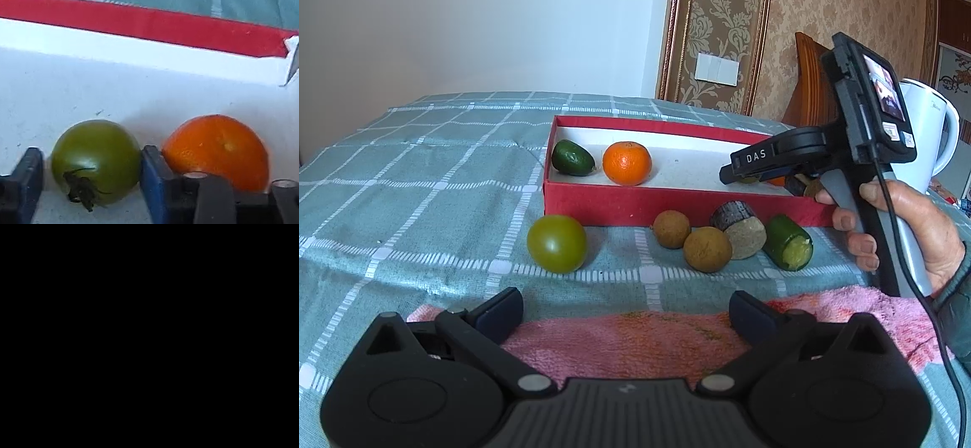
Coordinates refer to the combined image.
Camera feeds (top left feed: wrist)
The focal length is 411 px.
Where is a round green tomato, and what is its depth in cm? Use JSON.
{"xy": [94, 161], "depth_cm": 12.7}
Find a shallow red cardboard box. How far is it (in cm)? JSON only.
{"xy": [40, 13], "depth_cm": 23.0}
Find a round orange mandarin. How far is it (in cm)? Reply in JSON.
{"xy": [215, 150], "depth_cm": 14.3}
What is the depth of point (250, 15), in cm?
29.6
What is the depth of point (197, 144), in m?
0.148
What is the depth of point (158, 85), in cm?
21.7
